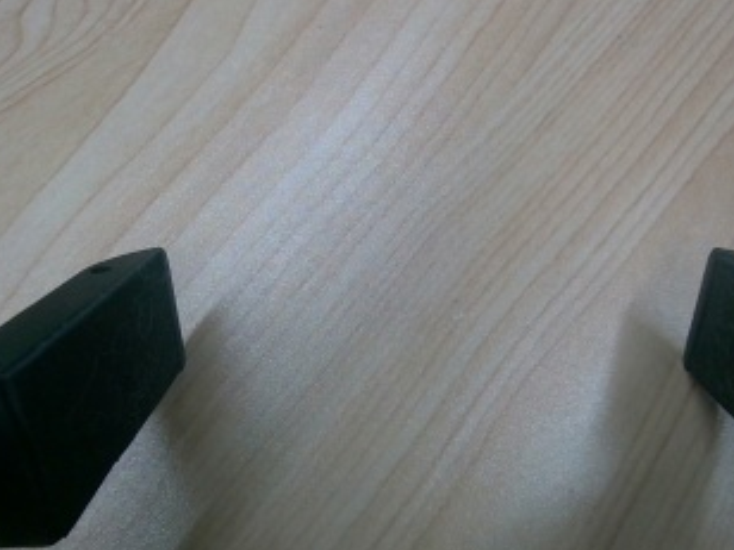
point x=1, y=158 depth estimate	0.12 metres
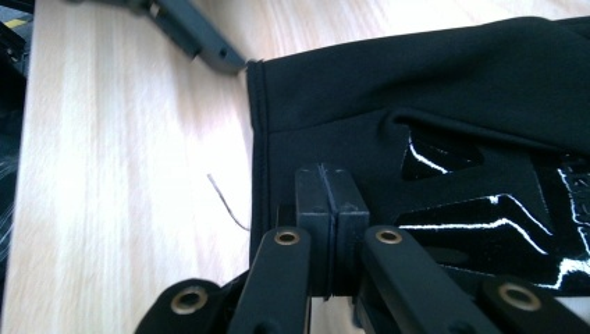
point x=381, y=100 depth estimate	0.11 metres
